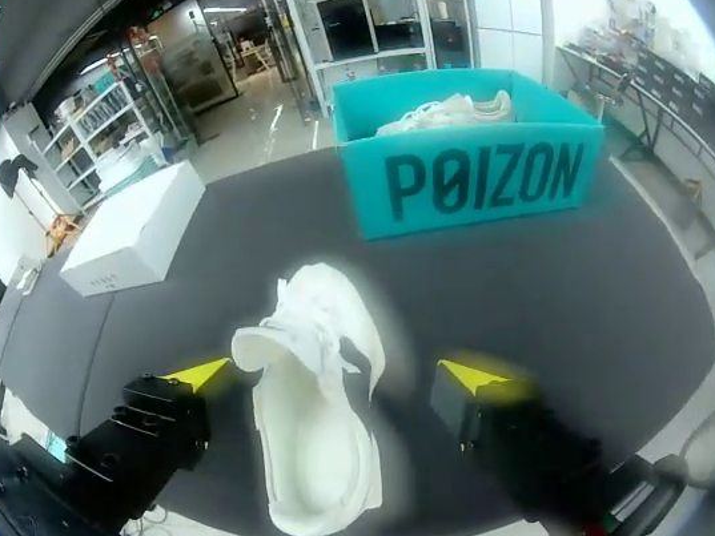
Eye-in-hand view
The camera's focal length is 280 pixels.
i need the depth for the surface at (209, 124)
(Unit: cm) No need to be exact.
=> I'd estimate 359 cm.
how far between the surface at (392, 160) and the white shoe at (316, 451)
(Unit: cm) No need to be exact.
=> approx 30 cm
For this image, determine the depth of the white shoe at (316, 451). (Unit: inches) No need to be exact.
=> It's roughly 7 in from the lens.
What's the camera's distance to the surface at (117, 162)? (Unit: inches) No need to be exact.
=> Roughly 65 in from the viewpoint.
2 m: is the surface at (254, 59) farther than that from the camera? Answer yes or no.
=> yes
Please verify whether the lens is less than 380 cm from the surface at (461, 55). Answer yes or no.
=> yes
